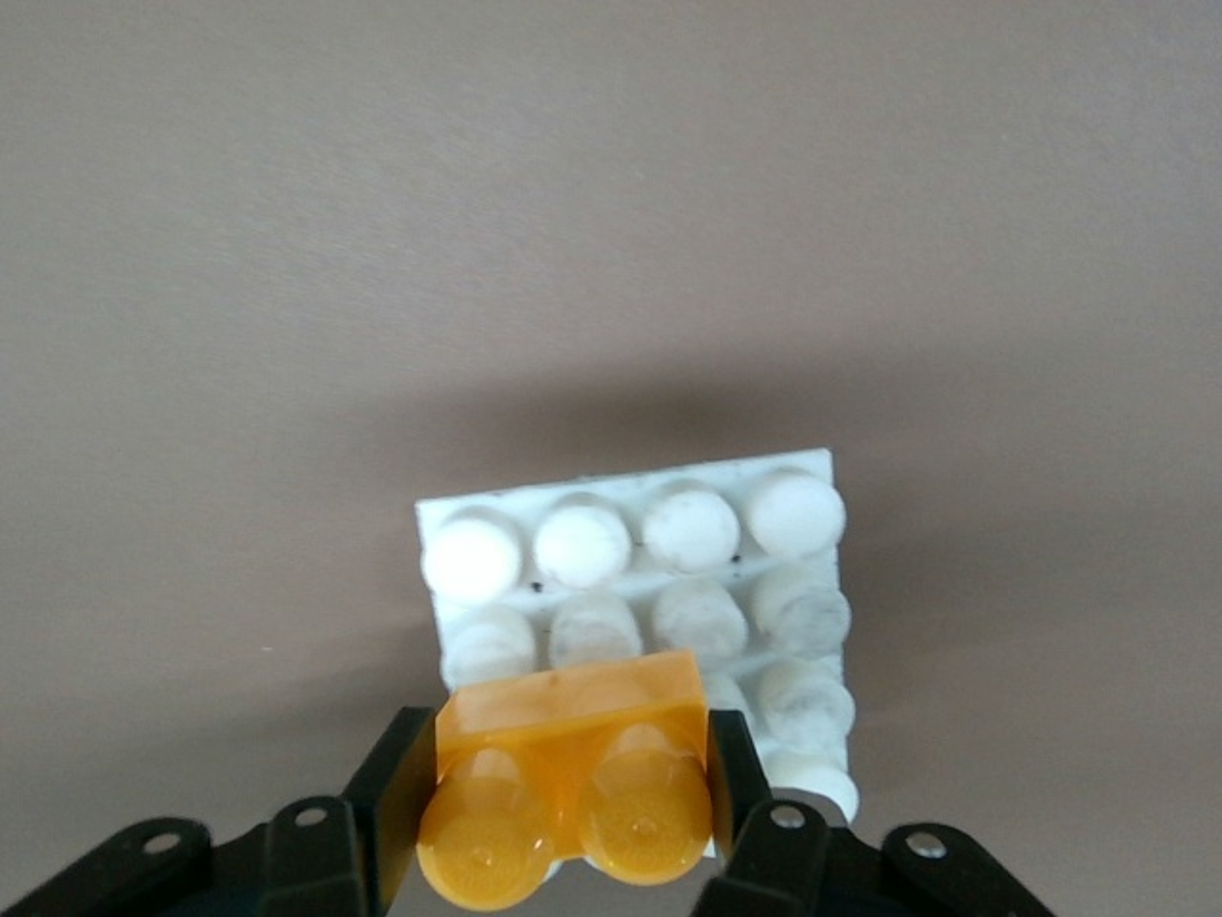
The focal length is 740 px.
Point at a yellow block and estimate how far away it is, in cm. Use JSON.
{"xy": [575, 767], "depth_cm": 15.1}
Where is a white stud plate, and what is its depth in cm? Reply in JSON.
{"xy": [631, 545], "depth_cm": 22.8}
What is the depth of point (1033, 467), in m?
0.242
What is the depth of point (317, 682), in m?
0.237
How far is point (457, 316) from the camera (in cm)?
21.7
